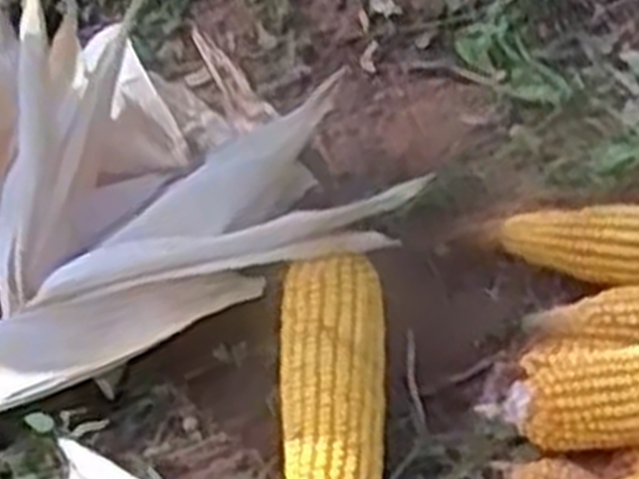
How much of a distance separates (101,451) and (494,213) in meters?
0.313

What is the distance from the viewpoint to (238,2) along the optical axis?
1063 millimetres

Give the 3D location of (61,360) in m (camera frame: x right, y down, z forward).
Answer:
(-0.161, 0.076, 0.784)

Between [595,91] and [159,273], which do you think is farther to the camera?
[595,91]

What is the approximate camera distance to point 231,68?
104.0 cm

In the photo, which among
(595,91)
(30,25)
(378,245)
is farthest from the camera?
(595,91)

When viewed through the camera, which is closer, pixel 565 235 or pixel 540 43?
pixel 565 235

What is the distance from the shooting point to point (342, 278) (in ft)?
2.579

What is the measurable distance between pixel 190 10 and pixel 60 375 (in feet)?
1.362

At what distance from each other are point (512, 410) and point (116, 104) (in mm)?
395

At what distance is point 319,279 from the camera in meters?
0.792

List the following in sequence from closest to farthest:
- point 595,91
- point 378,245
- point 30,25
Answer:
1. point 378,245
2. point 30,25
3. point 595,91

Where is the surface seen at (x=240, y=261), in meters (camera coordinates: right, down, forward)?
(-0.050, 0.014, 0.806)

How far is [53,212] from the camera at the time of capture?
0.880m

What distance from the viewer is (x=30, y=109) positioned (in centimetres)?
87.4

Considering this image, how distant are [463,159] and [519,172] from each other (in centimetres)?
4.2

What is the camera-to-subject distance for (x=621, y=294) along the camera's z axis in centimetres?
82.5

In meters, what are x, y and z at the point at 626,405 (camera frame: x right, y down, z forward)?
(0.168, 0.091, 0.708)

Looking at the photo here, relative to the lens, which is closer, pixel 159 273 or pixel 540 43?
pixel 159 273

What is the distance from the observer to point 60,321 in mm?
817

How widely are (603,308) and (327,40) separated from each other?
0.343 meters

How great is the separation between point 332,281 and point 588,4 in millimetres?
399

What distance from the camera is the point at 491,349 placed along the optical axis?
2.735ft
